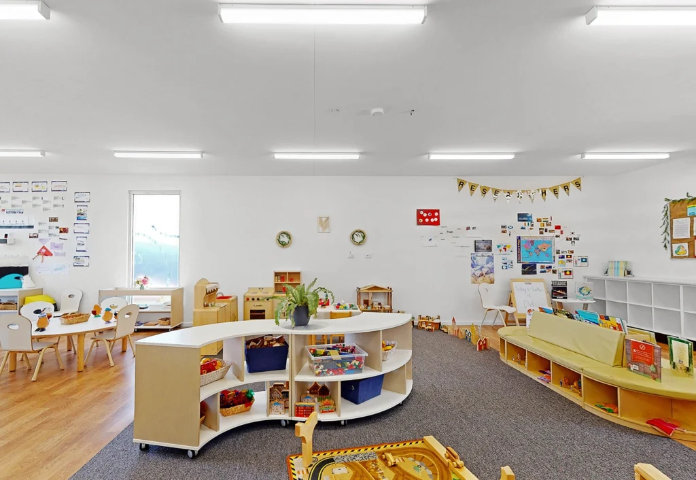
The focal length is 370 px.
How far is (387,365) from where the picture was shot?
10.8 feet

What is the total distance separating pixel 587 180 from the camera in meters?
7.38

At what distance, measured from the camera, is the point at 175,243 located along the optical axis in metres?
7.24

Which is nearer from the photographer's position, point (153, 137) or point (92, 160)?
point (153, 137)

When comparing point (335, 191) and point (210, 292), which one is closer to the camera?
point (210, 292)

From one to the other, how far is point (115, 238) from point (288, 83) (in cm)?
557

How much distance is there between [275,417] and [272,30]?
2.91m

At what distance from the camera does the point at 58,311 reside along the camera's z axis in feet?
21.3

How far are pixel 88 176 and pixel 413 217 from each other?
6306 mm

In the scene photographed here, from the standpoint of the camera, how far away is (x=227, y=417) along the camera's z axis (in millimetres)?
2963

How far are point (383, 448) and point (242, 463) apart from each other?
1.02 metres

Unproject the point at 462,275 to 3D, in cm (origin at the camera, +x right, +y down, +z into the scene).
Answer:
(226, 70, 729)

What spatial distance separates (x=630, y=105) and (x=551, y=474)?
3631mm

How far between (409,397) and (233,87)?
339 cm

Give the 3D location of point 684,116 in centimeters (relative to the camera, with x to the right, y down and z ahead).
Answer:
(376, -138, 413)

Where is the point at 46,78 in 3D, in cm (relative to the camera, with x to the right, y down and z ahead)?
(-263, -141, 322)

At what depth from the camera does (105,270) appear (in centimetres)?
699

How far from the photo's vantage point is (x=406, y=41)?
8.80ft

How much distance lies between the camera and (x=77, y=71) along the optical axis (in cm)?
310

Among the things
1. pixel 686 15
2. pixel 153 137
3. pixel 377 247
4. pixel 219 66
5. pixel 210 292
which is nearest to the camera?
pixel 686 15

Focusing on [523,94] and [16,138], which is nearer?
[523,94]

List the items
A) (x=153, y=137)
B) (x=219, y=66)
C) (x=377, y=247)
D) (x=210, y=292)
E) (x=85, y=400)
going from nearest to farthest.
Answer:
(x=219, y=66) < (x=85, y=400) < (x=153, y=137) < (x=210, y=292) < (x=377, y=247)

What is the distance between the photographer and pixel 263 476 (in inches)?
93.4
